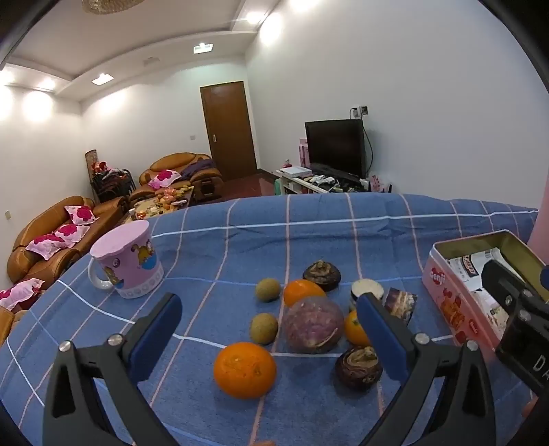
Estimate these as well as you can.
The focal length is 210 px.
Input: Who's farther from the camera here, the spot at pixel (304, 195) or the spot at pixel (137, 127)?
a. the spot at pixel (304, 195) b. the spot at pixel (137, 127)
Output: b. the spot at pixel (137, 127)
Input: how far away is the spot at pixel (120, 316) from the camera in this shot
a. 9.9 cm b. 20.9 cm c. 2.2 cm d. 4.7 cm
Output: b. 20.9 cm
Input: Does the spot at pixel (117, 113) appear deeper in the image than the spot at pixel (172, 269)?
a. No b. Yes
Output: b. Yes
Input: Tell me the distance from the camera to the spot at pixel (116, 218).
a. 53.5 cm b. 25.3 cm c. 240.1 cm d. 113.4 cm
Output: c. 240.1 cm
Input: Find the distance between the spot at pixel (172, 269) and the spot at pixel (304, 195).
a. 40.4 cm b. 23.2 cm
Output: b. 23.2 cm
